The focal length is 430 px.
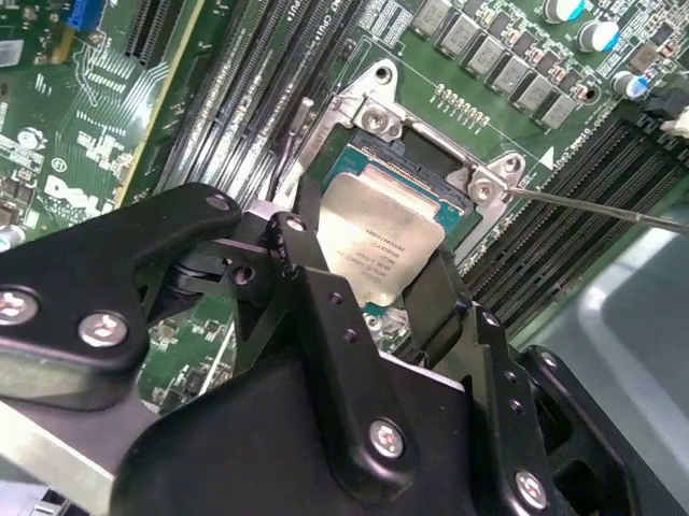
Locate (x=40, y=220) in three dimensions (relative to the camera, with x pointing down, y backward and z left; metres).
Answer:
(-0.014, -0.166, 0.119)

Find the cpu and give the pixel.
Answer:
[378,239]

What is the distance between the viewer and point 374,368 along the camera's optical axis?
73 mm

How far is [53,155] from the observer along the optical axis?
0.502 feet

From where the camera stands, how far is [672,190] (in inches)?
6.14

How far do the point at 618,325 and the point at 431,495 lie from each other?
134 millimetres

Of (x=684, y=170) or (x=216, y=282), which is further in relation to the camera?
(x=684, y=170)

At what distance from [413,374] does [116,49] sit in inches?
5.31

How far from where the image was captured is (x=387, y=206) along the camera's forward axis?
5.38 inches

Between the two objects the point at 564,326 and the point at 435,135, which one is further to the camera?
the point at 564,326

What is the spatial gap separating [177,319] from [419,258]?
11.3 cm

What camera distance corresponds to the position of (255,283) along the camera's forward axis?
0.348 feet

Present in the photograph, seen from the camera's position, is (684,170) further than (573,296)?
No

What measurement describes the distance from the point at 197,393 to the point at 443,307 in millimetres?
141

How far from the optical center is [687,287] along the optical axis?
5.80 inches

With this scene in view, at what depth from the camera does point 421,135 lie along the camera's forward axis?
14.6cm

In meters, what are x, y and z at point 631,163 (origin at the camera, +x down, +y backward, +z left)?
(-0.033, -0.151, -0.103)

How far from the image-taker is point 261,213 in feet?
0.40
